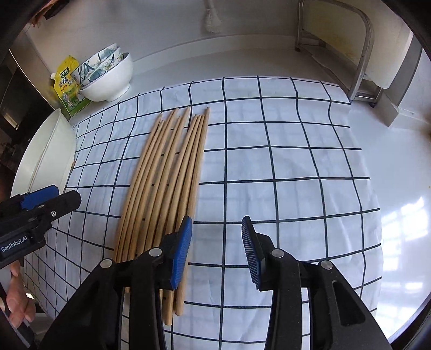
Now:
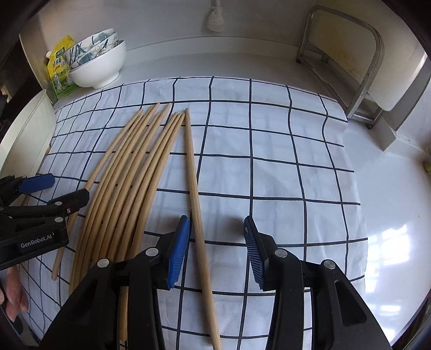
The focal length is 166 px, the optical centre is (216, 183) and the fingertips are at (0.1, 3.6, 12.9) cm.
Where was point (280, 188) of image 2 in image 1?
[297, 169]
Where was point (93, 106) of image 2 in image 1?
[112, 118]
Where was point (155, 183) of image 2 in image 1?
[189, 178]
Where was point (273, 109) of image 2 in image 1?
[282, 101]
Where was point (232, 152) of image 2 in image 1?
[252, 144]
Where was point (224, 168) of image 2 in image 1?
[247, 158]
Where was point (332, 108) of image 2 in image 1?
[334, 93]
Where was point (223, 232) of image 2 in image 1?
[254, 212]
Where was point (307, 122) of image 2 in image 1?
[314, 109]
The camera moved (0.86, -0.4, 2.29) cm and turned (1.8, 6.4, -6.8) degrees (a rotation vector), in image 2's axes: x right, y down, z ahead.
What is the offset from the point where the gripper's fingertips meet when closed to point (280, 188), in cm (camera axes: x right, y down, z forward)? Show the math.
Match in image 1: (297, 169)
Lens distortion: small
Corrected for the turn = (297, 169) rotated by (-1.8, -6.4, 6.8) degrees = (276, 183)
Shift in y = 183 - 188 = -5 px, too small to triangulate
Depth by eye: about 13.7 cm
Right of the camera: about 5.6 cm
Down from the camera: about 0.4 cm
Offset = (right, down, depth) - fingertips = (5.6, 0.4, 13.7) - (0.1, 3.6, 12.9) = (5.5, -3.2, 0.8) cm
Between the fingers? no
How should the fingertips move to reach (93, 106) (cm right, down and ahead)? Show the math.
Match in image 1: (112, 118)
Lens distortion: too large to triangulate
Depth by eye: about 19.4 cm
Right of the camera: about -20.3 cm
Down from the camera: about -12.7 cm
Offset = (right, down, depth) - fingertips = (-20.3, -12.7, 19.4) - (0.1, 3.6, 12.9) = (-20.4, -16.3, 6.5) cm
Between the fingers? no
